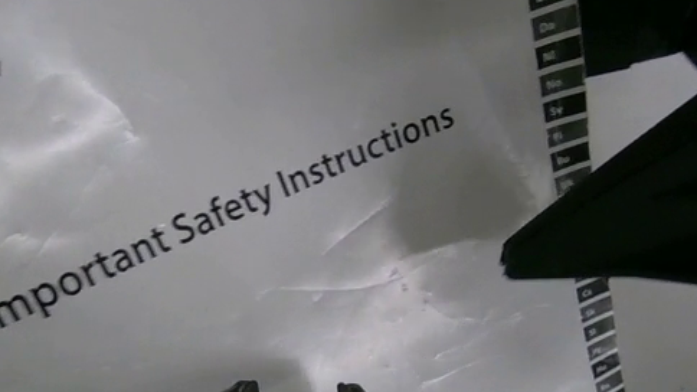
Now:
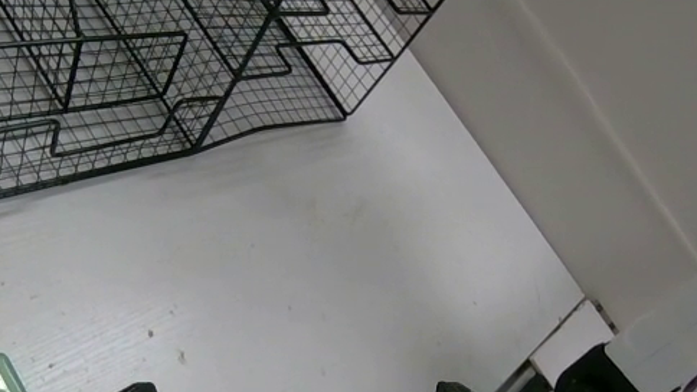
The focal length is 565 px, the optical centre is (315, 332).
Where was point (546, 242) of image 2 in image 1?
out of view
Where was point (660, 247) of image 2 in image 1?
out of view
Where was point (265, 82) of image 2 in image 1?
out of view
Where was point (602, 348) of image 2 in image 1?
moved
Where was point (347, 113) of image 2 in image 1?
out of view
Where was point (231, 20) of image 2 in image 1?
out of view
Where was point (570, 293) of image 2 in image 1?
out of view
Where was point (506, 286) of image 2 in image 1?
out of view
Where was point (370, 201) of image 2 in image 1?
out of view
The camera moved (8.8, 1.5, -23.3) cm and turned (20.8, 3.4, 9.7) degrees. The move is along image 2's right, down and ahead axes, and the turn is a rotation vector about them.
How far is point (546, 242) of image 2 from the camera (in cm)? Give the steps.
Match in image 1: out of view, so can't triangulate
Depth ≈ 74.7 cm
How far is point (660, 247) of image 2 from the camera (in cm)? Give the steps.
Match in image 1: out of view, so can't triangulate
Depth ≈ 67.5 cm
